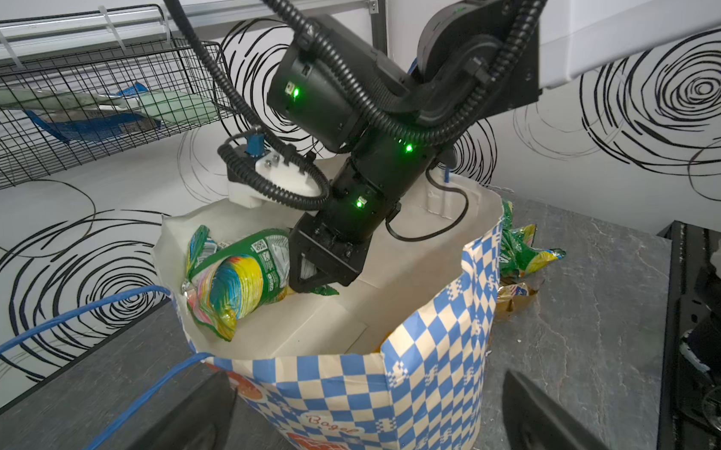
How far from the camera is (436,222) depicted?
32.2 centimetres

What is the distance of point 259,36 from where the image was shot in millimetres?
582

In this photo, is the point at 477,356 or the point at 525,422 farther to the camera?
the point at 477,356

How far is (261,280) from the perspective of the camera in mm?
269

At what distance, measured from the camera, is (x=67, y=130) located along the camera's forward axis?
0.362 m

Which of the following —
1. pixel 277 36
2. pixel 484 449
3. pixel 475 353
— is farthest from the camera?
pixel 277 36

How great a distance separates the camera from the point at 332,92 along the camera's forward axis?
0.184m

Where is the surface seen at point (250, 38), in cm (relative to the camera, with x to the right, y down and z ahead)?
(-21.9, -34.8, 57.1)

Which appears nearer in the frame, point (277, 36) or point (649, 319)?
point (649, 319)

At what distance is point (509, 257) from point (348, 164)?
1.190 feet

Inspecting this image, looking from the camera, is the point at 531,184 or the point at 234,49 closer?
the point at 234,49

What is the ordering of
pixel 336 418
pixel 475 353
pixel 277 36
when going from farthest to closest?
pixel 277 36
pixel 475 353
pixel 336 418

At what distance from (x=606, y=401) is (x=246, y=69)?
0.775m

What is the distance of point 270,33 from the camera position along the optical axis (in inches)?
23.47

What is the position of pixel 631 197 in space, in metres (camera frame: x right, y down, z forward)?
(0.574, -0.055, 0.587)

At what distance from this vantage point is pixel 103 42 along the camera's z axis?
0.398m

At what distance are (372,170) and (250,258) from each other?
0.139 meters

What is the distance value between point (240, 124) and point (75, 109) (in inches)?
12.26

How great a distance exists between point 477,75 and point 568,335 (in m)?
0.424

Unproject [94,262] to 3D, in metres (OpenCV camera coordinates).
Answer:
(-0.459, 0.060, 0.508)

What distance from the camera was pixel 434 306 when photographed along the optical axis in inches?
6.28

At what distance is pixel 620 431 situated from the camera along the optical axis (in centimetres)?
32.8

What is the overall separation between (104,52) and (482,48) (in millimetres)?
511
